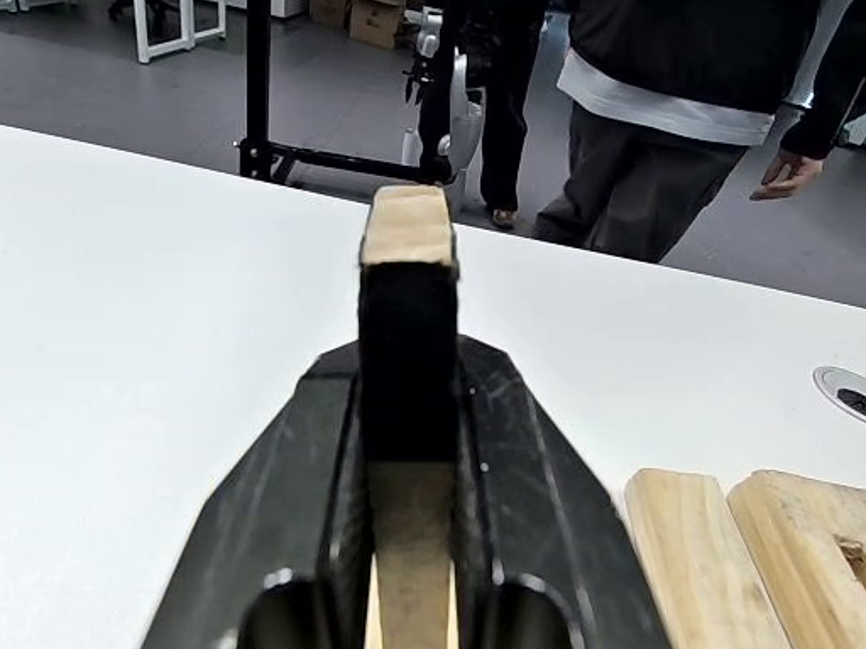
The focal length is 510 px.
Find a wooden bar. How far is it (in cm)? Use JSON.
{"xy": [406, 225], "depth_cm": 6.9}
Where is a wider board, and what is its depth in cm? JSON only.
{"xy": [807, 572], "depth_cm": 19.1}
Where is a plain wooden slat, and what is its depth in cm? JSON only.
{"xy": [697, 572], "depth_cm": 18.4}
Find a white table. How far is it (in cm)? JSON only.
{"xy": [73, 301], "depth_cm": 26.9}
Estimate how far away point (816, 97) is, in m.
0.853
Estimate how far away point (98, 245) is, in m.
0.311
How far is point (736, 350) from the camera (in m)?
0.356
